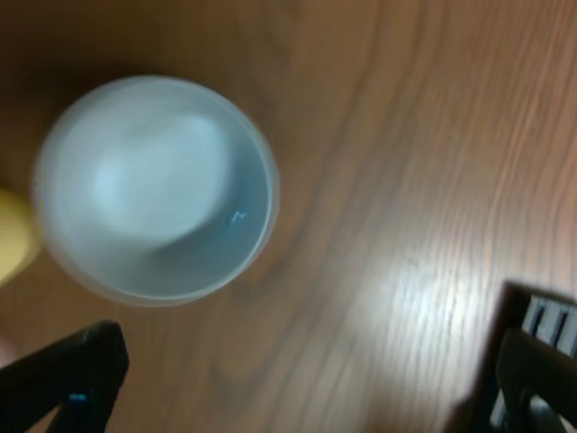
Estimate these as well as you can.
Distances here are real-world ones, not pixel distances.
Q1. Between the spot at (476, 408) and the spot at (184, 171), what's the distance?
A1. 27.4 cm

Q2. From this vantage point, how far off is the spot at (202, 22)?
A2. 24.1 cm

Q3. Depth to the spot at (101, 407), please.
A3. 8.8 cm

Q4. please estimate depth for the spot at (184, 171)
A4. 25.1 cm

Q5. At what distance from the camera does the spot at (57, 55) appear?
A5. 23.7 cm

